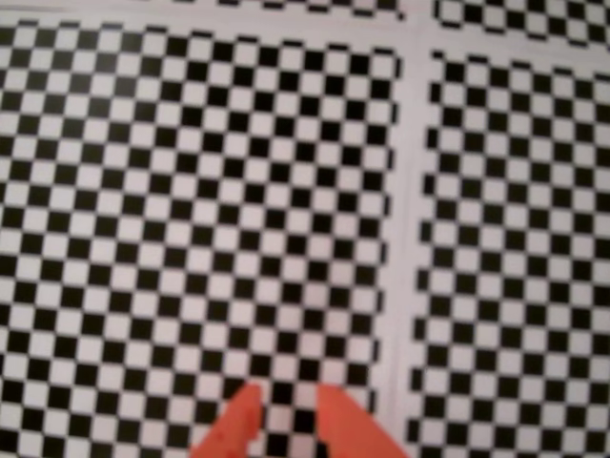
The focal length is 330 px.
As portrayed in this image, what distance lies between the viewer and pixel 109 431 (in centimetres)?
8.4

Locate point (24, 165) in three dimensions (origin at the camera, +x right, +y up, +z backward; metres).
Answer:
(-0.074, 0.018, -0.088)

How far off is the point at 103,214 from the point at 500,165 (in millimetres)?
108

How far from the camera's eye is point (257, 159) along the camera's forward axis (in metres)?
0.090

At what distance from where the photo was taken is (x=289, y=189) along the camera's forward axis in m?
0.090

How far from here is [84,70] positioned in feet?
0.295

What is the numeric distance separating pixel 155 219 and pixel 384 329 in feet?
0.221

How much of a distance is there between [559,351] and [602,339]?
0.013 m

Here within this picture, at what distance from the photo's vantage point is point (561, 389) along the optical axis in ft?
0.286

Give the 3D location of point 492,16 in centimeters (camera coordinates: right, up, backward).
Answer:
(5.4, 6.2, -9.4)

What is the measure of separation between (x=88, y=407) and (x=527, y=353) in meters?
0.115

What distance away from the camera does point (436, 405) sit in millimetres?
86

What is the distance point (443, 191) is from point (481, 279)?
0.026 m

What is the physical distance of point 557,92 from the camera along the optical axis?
3.66 inches

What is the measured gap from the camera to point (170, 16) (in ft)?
0.301

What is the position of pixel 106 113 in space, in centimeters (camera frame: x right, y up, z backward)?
(-5.3, 3.2, -8.9)

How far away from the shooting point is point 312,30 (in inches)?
3.64

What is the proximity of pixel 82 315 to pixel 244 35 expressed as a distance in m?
0.086
